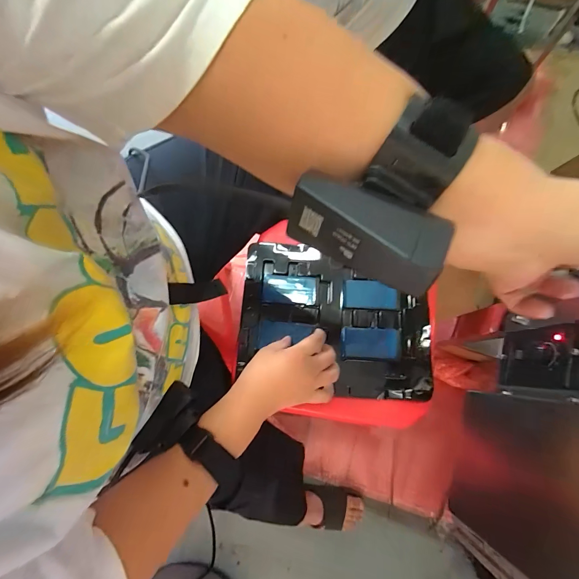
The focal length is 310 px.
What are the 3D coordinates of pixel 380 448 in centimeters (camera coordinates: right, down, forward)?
(25.2, 43.9, 84.5)

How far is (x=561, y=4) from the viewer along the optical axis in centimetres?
143.4

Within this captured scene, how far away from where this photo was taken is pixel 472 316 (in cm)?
43.8

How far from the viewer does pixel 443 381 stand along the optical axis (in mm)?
862

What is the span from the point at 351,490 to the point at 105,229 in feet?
2.944

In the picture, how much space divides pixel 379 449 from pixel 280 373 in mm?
653

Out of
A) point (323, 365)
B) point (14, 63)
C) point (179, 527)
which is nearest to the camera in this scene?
point (14, 63)

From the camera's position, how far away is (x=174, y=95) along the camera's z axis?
14.5 centimetres

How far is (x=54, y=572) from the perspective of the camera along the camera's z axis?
19.4 cm

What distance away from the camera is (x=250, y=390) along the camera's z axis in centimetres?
34.6

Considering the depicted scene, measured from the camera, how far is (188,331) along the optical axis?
1.133 feet

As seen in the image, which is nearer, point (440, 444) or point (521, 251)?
point (521, 251)

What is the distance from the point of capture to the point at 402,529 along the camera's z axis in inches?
32.87

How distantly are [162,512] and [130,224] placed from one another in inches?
10.11

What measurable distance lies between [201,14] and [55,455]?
0.674ft

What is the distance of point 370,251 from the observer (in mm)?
126

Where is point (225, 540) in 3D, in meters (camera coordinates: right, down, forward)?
(-0.177, 0.694, 0.845)

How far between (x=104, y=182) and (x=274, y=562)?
99.6cm

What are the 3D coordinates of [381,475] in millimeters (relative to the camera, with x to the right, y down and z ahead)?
(251, 509, 833)

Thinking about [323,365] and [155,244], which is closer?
[155,244]

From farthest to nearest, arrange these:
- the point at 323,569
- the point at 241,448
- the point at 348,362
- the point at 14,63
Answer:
the point at 323,569
the point at 348,362
the point at 241,448
the point at 14,63

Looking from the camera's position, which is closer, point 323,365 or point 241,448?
point 241,448

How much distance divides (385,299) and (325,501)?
2.205 feet
